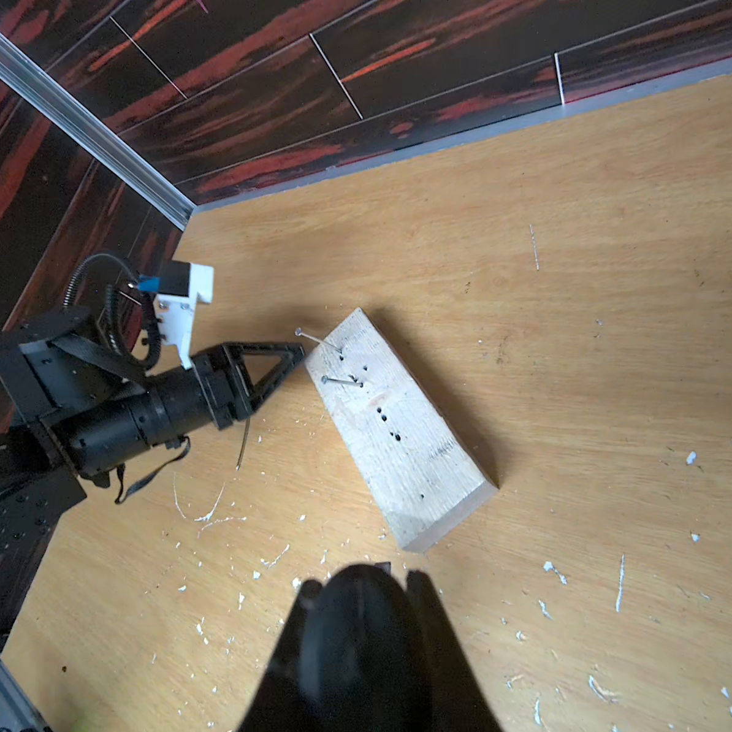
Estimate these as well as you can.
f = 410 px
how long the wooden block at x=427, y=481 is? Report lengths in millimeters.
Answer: 200 millimeters
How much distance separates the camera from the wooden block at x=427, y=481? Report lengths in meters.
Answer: 0.308 meters
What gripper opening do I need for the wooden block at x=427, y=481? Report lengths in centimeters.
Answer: 7.8 centimeters
